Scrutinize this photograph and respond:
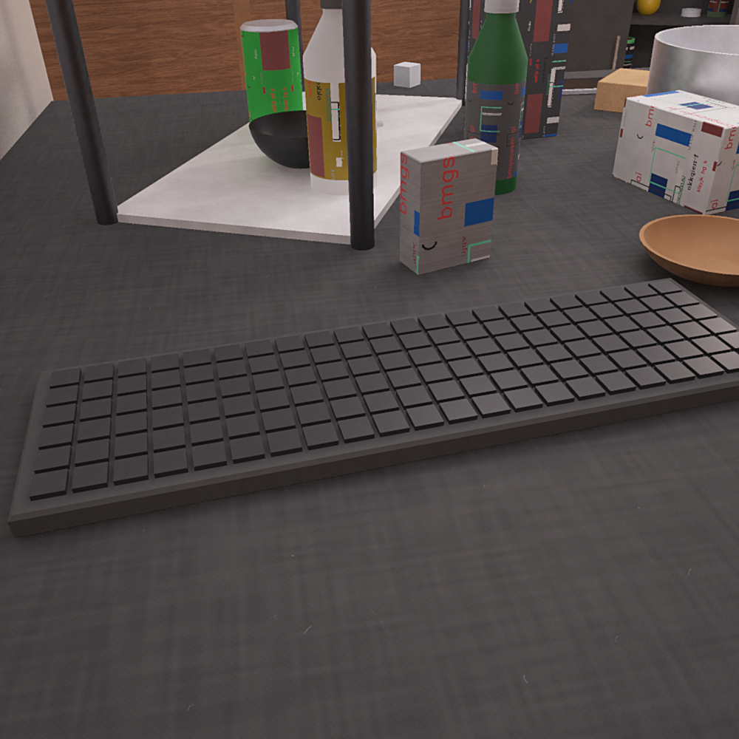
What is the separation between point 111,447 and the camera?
0.374 meters

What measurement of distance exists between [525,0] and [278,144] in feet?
1.046

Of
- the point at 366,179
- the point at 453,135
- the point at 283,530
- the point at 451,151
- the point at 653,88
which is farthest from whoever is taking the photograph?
the point at 453,135

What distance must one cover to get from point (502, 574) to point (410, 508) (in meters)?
0.056

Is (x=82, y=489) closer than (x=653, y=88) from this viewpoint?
Yes

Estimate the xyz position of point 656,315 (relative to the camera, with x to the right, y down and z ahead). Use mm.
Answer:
(189, -36, 477)

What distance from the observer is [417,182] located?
0.529m

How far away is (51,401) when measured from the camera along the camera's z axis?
1.327 feet

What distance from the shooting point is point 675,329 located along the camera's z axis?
0.461 meters

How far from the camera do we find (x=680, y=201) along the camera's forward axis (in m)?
0.681

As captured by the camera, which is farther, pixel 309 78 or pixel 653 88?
pixel 653 88

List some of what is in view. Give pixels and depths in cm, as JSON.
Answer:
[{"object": "box", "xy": [446, 205], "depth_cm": 54.7}, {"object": "can", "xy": [271, 66], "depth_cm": 82.5}]

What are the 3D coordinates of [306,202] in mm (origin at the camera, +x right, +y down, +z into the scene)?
(-60, -159, 687)

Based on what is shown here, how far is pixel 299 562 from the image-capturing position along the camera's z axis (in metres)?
0.326

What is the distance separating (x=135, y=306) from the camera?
534 millimetres

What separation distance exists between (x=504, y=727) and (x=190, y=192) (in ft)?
1.942

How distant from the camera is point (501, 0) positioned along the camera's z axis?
0.632m

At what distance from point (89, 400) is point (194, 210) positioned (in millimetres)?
314
